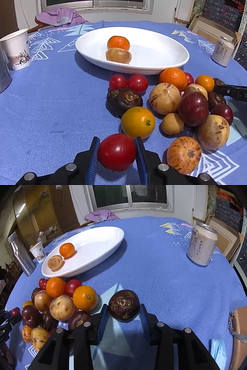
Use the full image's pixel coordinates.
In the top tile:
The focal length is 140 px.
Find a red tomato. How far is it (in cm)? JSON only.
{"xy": [116, 152], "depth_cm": 9.9}
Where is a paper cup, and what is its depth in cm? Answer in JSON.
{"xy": [16, 49], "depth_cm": 22.3}
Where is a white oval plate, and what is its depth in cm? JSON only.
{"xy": [162, 57], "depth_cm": 30.5}
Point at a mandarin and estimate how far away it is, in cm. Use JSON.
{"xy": [118, 42], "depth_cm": 25.7}
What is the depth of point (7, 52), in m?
0.218
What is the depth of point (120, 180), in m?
0.124
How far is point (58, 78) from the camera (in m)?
0.234
